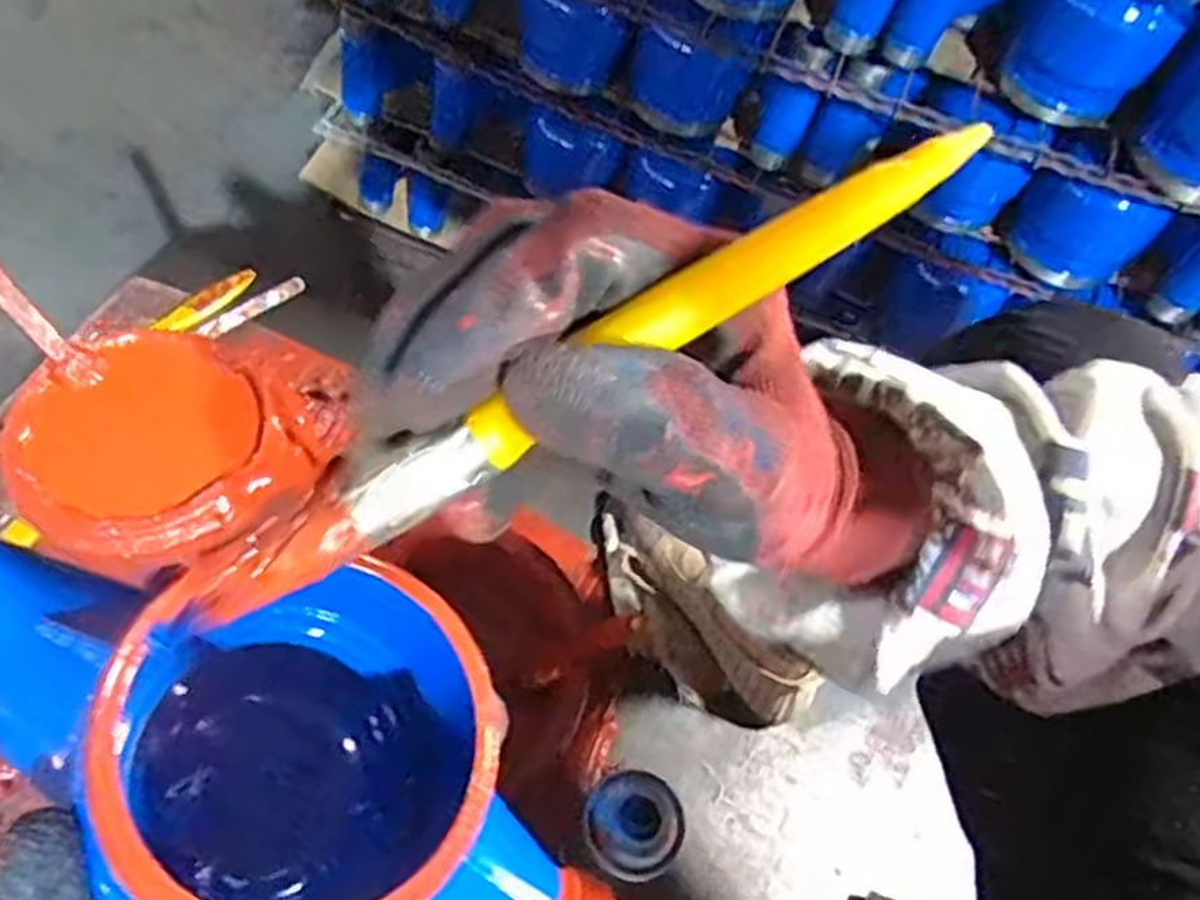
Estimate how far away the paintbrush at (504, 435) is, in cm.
18.2
